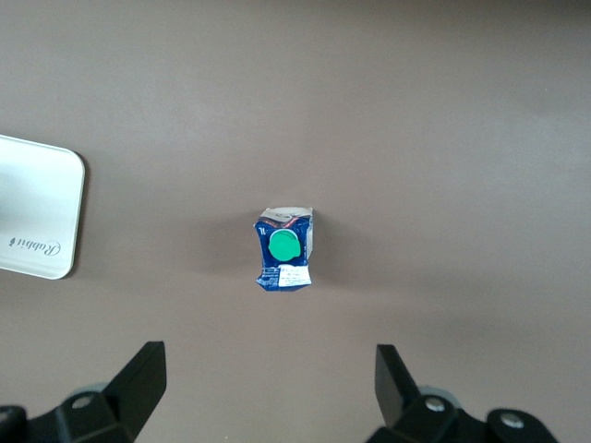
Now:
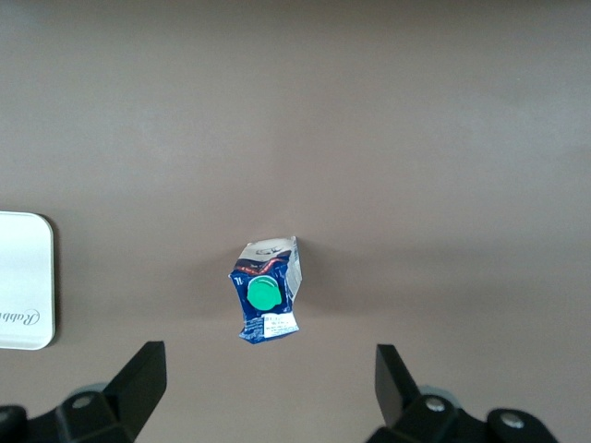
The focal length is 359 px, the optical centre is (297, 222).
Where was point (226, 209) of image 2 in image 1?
[251, 172]
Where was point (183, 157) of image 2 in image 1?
[218, 117]
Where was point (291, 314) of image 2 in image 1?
[306, 268]
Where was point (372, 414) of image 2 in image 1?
[358, 387]
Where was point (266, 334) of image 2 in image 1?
[280, 283]
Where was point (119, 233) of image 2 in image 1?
[147, 181]
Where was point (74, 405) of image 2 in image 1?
on the gripper
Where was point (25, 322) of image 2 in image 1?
[46, 252]
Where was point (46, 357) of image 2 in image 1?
[61, 288]
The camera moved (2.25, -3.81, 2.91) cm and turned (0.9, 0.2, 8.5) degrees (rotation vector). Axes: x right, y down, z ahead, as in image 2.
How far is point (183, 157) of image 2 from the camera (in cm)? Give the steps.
Match in image 1: (218, 117)
Lens distortion: small
With the camera's turn undone = (218, 117) rotated by (-0.9, -0.2, -8.5) degrees = (203, 136)
Shift in y = 136 − 157 = -21 px
Pixels from centre = 136 − 222 = -86 px
Depth = (focal length × move down − pixels from centre × move ahead) ÷ shift = (359 × (-3.81) − (-86) × 2.91) ÷ (-21) = (-1367.79 − (-250.26)) ÷ (-21) = -1117.53 ÷ (-21) = 53.2 cm
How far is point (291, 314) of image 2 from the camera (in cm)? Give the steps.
Match in image 1: (306, 268)
Lens distortion: small
With the camera's turn undone = (306, 268) rotated by (-0.9, -0.2, -8.5) degrees = (312, 272)
Shift in y = 272 − 314 = -42 px
Pixels from centre = 272 − 222 = 50 px
Depth = (focal length × move down − pixels from centre × move ahead) ÷ shift = (359 × (-3.81) − 50 × 2.91) ÷ (-42) = (-1367.79 − 145.5) ÷ (-42) = -1513.29 ÷ (-42) = 36.0 cm
